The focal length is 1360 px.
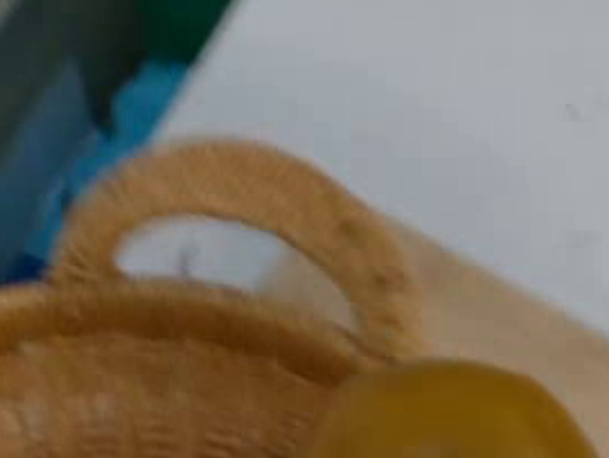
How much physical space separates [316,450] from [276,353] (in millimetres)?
216

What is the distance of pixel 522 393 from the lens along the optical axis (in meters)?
0.184

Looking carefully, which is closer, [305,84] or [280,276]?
[280,276]

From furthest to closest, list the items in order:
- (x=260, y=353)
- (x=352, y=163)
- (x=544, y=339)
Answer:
(x=352, y=163) > (x=544, y=339) > (x=260, y=353)

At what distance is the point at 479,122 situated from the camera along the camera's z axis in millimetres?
544

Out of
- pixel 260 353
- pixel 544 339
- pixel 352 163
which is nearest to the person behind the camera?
pixel 260 353

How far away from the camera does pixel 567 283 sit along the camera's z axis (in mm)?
506

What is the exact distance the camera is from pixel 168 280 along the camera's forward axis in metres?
0.394

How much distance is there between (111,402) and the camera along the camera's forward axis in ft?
1.373

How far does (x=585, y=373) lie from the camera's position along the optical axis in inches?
18.60

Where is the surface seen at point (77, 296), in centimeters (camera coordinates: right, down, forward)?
(-6.6, 2.0, 39.5)

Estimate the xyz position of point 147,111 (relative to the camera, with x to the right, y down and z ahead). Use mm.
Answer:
(-97, -72, 843)

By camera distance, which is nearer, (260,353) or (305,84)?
(260,353)

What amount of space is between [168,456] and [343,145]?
0.558 ft

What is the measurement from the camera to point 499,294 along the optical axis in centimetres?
48.9

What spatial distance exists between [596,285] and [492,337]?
1.99 inches

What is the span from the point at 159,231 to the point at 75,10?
341 mm

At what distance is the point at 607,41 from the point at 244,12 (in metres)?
0.147

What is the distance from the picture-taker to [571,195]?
0.526m

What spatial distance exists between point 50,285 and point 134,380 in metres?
0.043

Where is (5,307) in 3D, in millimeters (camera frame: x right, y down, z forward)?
(-88, 23, 395)

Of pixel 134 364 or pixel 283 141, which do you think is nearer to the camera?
pixel 134 364

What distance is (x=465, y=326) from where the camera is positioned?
1.584 ft
